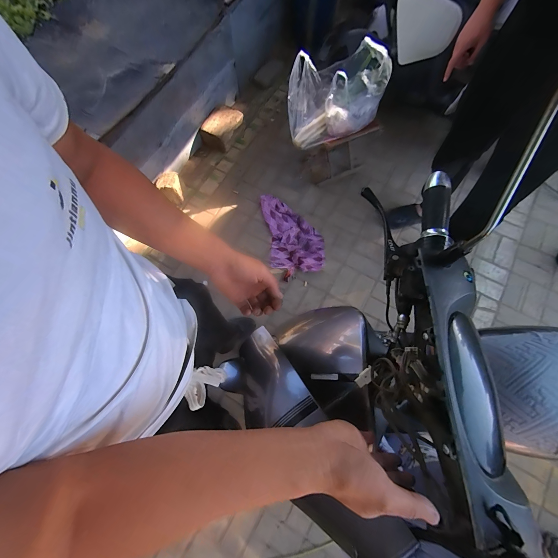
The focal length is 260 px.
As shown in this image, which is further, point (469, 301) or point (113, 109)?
point (113, 109)

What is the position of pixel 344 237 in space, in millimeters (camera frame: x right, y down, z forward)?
(367, -231, 1472)

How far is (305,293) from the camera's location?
1366mm

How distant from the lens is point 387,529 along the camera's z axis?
300mm

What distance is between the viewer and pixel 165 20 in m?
1.328

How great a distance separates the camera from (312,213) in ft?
4.943

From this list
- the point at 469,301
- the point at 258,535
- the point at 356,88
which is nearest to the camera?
the point at 469,301

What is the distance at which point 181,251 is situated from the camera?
15.12 inches

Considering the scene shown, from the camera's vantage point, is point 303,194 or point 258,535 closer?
point 258,535

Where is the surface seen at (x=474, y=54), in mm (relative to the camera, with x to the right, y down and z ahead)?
(620, -714, 865)

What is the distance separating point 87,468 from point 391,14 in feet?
6.581

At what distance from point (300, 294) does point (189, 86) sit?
4.094 feet

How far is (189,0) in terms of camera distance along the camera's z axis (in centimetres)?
132.3

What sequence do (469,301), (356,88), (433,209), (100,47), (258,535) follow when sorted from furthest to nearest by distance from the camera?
1. (100,47)
2. (356,88)
3. (258,535)
4. (433,209)
5. (469,301)

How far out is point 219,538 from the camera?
996mm

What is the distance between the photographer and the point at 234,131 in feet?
5.255

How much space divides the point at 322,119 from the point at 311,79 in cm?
16.8

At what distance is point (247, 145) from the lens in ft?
5.532

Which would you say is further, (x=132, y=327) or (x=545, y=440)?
(x=545, y=440)

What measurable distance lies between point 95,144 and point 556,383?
91.6 centimetres

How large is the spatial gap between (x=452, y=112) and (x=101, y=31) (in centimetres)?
186.9

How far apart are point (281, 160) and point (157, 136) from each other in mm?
718

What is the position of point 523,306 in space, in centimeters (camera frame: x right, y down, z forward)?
(121.2, 14.1, 130.7)
